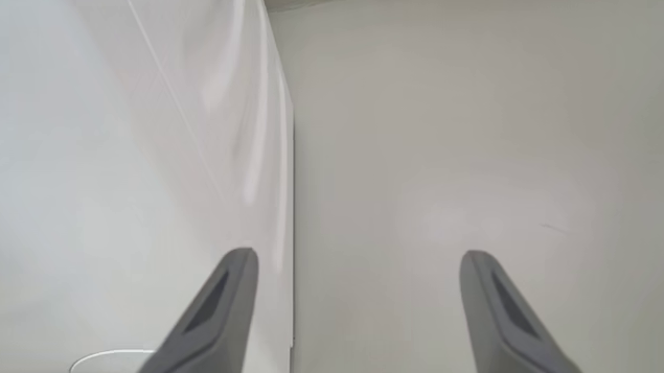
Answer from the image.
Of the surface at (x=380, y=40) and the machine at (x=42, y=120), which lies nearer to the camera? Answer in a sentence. Between the machine at (x=42, y=120) and the surface at (x=380, y=40), the nearer to the camera turns out to be the machine at (x=42, y=120).
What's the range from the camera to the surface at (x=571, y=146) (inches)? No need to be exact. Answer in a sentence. The surface at (x=571, y=146) has a depth from the camera of 24 inches.
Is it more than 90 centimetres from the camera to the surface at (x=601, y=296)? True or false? false
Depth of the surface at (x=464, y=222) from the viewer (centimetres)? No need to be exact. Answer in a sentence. The surface at (x=464, y=222) lies at roughly 55 centimetres from the camera.
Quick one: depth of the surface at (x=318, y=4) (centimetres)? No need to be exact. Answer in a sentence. Relative to the camera, the surface at (x=318, y=4) sits at a depth of 91 centimetres.
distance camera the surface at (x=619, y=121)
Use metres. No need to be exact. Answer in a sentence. The camera is separated from the surface at (x=619, y=121) by 0.61 metres.
